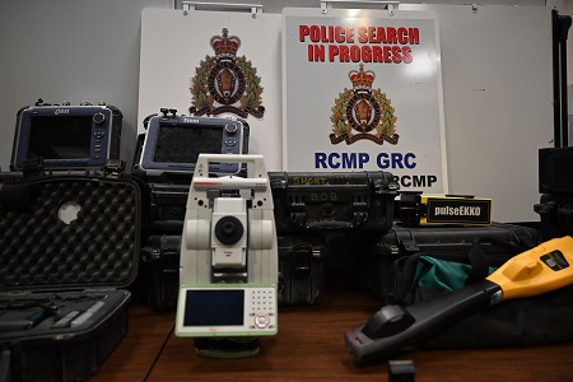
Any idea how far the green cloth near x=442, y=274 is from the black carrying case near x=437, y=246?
130 mm
